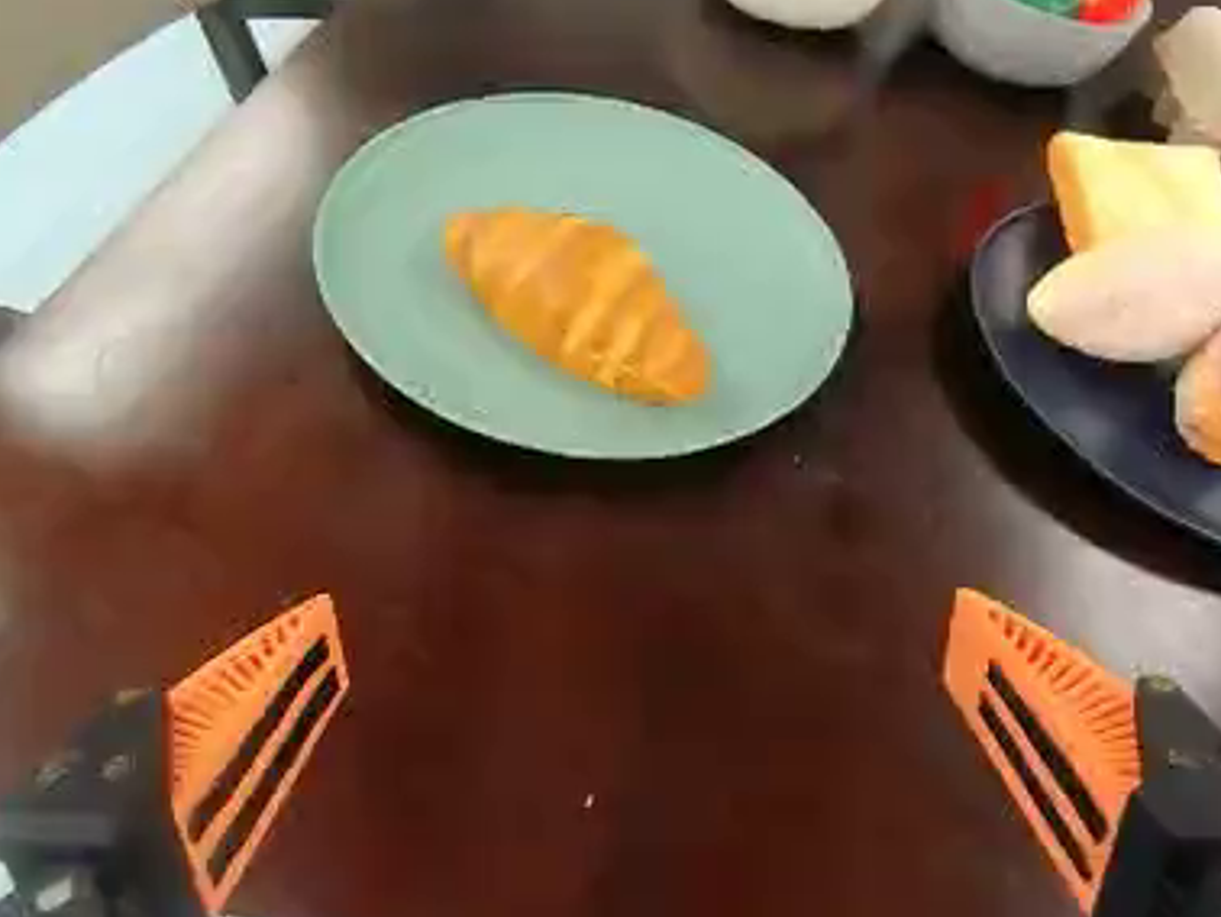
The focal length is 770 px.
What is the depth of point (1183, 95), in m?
0.549
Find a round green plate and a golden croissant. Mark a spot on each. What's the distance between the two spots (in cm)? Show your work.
Round green plate: at (386, 343), depth ≈ 32.5 cm
Golden croissant: at (576, 301), depth ≈ 32.2 cm
Gap across the image ≈ 8.3 cm
Depth gap = 32.5 - 32.2 = 0.3 cm
Straight-line distance = √(gap across the image² + depth gap²) = √(8.3² + 0.3²) = 8.3 cm
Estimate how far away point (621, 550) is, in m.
0.300
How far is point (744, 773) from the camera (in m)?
0.259
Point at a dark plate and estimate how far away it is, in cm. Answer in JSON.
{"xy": [1109, 463], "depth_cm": 36.6}
